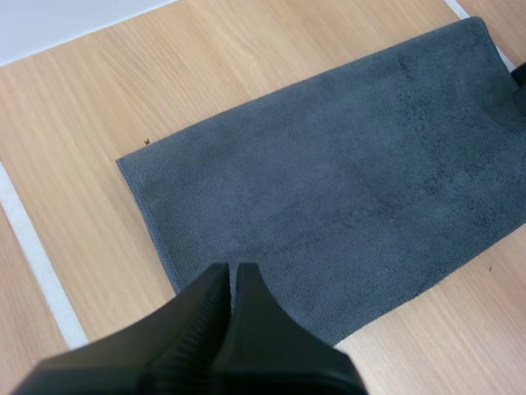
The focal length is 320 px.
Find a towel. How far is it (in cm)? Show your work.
Location: (345, 190)
Endpoints: (298, 83), (397, 305)
Size in the image = √((397 − 298)² + (305 − 83)²) = 243 px
Actual size ≈ 19.6 cm
Distance from the camera = focal length × actual size / size in the image = 320 × 19.6 / 243 = 25.8 cm
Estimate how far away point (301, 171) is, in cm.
25.5
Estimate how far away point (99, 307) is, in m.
0.216
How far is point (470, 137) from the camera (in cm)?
27.6
